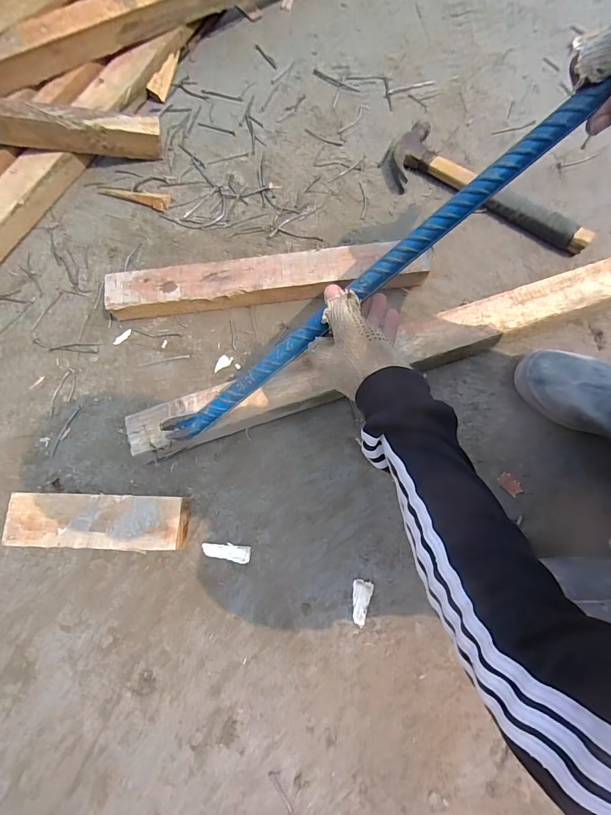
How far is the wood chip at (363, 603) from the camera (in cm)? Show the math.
Endpoints: (366, 581), (354, 624)
True size ≈ 5.4 cm
Size in the image = √((366 - 354)² + (624 - 581)²) = 45 px
Focal length ≈ 390 px
Distance from the camera = focal length · true size / size in the image = 390 · 5.4 / 45 = 46.8 cm
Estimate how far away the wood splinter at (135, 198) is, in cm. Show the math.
Endpoints: (98, 192), (171, 200)
True size ≈ 12.1 cm
Size in the image = √((171 - 98)² + (200 - 192)²) = 73 px
Distance from the camera = focal length · true size / size in the image = 390 · 12.1 / 73 = 64.6 cm
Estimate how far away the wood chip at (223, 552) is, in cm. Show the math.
Endpoints: (201, 549), (251, 556)
True size ≈ 6.2 cm
Size in the image = √((251 - 201)² + (556 - 549)²) = 50 px
Distance from the camera = focal length · true size / size in the image = 390 · 6.2 / 50 = 48.4 cm
